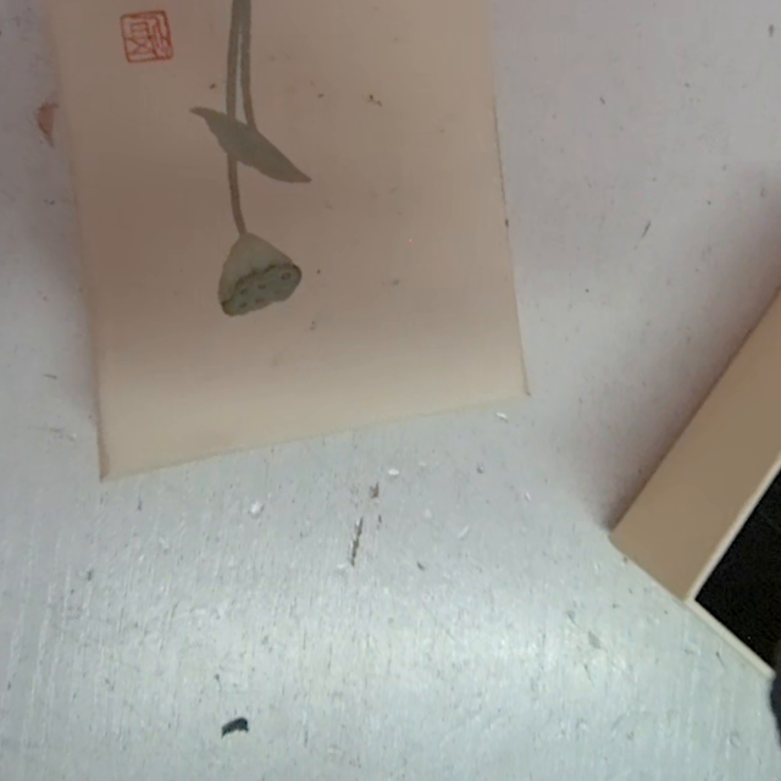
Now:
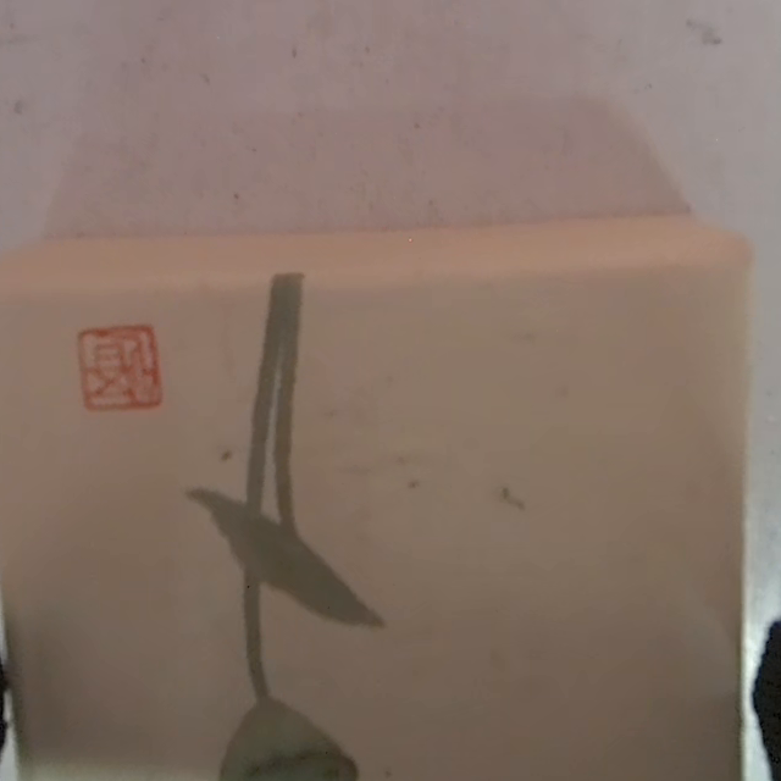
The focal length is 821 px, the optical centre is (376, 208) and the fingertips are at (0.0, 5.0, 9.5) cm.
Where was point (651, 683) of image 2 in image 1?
[461, 207]
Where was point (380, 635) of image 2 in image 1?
[309, 187]
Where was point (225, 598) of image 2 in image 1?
[216, 172]
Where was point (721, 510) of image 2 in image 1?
[486, 104]
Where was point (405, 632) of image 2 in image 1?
[323, 184]
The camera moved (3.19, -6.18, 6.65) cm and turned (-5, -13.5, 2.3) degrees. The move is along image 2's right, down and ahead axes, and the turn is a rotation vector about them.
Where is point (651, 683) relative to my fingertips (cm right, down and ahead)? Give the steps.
In image 1: (461, 207)
Lens distortion: small
Without the rotation = (461, 207) rotated by (5, 13.5, -2.3) degrees = (665, 125)
Shift in y = 125 - 683 = -558 px
Pixels from centre = 125 - 208 = -83 px
Depth = (focal length * move down - pixels from centre * move ahead) / shift = (821 * (-6.18) - (-83) * 6.65) / (-558) = (-5073.78 - (-551.95)) / (-558) = -4521.83 / (-558) = 8.1 cm
Right of the camera: about 2.7 cm
Down from the camera: about 4.4 cm
From the fingertips = (right, down, depth) - fingertips = (2.7, 4.4, 8.1) - (0.0, 5.0, 9.5) = (2.7, -0.6, -1.4) cm
If I closed now, would that point be between the fingertips? maybe
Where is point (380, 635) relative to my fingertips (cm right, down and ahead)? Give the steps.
In image 1: (309, 187)
Lens distortion: small
Without the rotation = (309, 187) rotated by (5, 13.5, -2.3) degrees = (502, 113)
Shift in y = 113 - 635 = -522 px
Pixels from centre = 113 - 208 = -95 px
Depth = (focal length * move down - pixels from centre * move ahead) / shift = (821 * (-6.18) - (-95) * 6.65) / (-522) = (-5073.78 - (-631.75)) / (-522) = -4442.03 / (-522) = 8.5 cm
Right of the camera: about 0.0 cm
Down from the camera: about 4.1 cm
From the fingertips = (right, down, depth) - fingertips = (0.0, 4.1, 8.5) - (0.0, 5.0, 9.5) = (0.0, -0.9, -1.0) cm
If I closed now, would that point be between the fingertips? maybe
